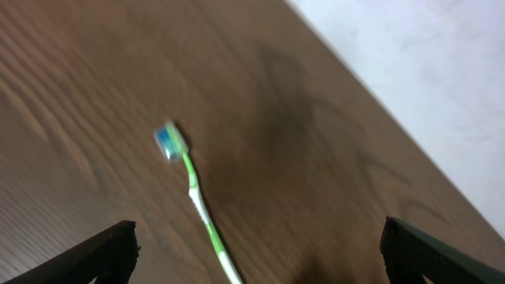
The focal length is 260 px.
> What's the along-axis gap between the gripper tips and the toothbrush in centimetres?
16.2 cm
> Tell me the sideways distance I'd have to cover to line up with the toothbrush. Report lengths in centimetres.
left 8.4 cm
